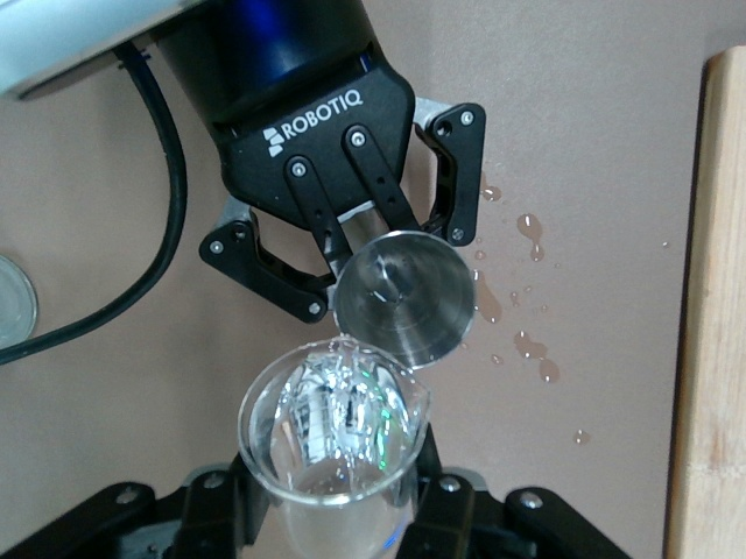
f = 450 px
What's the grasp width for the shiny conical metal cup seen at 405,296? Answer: 0.044m
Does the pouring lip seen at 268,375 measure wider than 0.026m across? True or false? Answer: true
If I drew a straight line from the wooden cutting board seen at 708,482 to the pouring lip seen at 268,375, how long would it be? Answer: 0.283m
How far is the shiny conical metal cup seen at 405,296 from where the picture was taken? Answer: 0.154m
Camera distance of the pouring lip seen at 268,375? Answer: 0.146m
